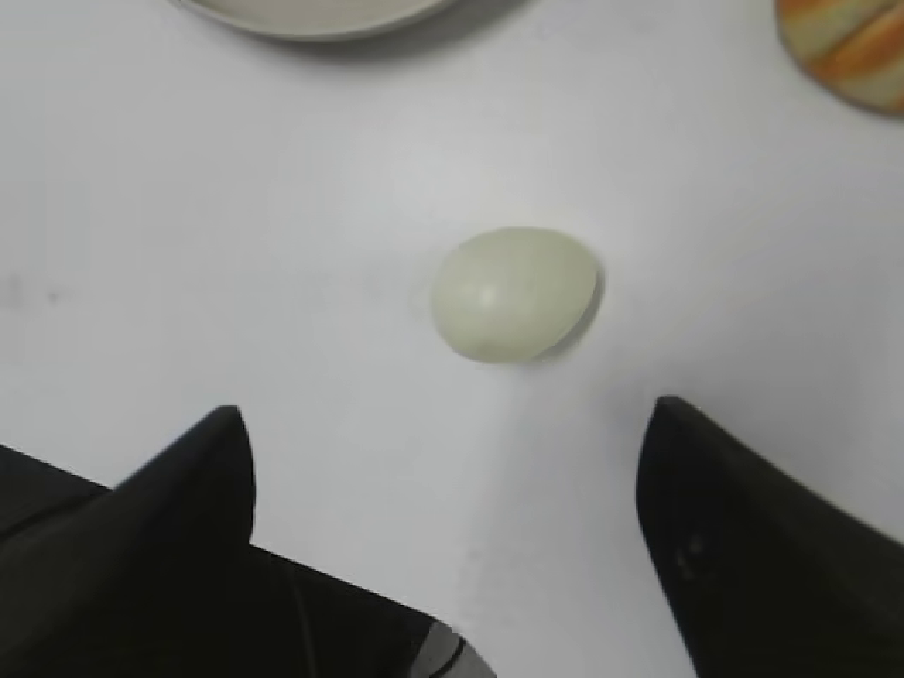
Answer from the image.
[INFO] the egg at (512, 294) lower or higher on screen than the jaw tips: higher
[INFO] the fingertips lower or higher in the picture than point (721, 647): higher
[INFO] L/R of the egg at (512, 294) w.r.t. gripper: right
